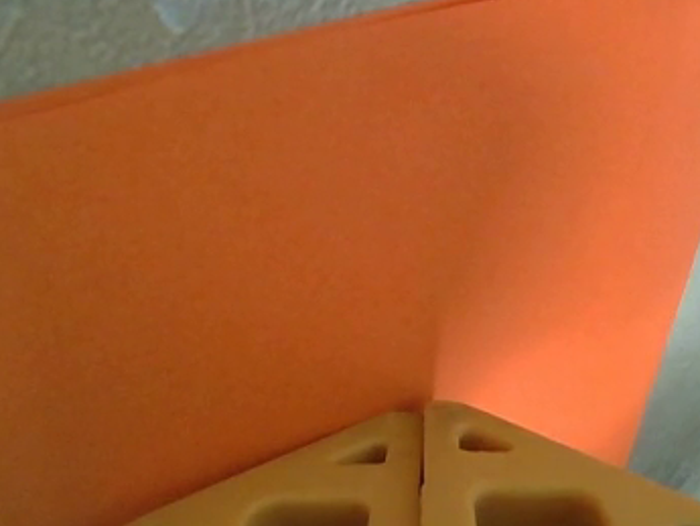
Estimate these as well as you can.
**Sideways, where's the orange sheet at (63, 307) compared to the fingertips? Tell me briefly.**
For the orange sheet: 2.5 centimetres left.

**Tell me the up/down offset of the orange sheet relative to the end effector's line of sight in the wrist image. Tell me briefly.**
Moving 3.8 centimetres up aligns it.

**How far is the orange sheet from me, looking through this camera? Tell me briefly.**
It's roughly 5.6 centimetres from the lens.

